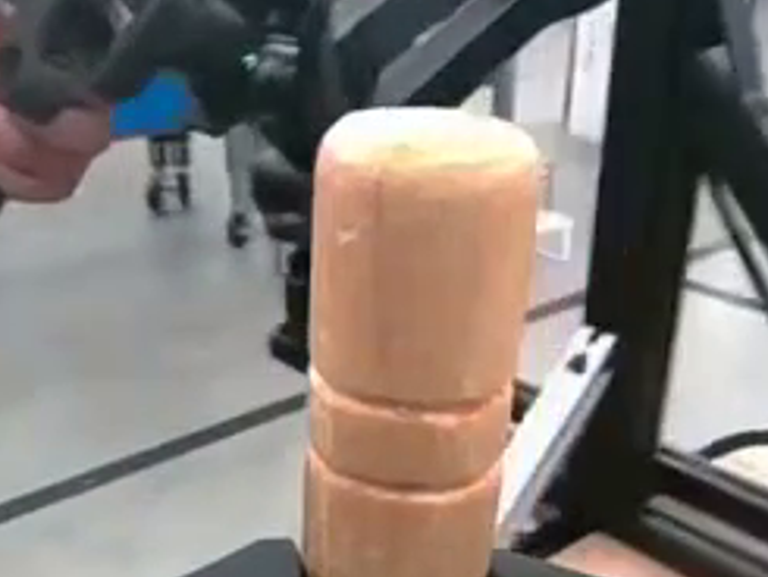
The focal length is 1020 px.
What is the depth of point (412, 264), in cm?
7.9
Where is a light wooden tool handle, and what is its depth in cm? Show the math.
Pixel: (399, 471)
Endpoints: (301, 539), (492, 546)
Span in pixels = √((492 − 301)² + (546 − 539)²) = 191 px
Physical span ≈ 1.7 cm
Depth = focal length × physical span / span in pixels = 1020 × 1.7 / 191 = 9.1 cm
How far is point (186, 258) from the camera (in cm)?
332.7
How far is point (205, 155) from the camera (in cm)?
399.4
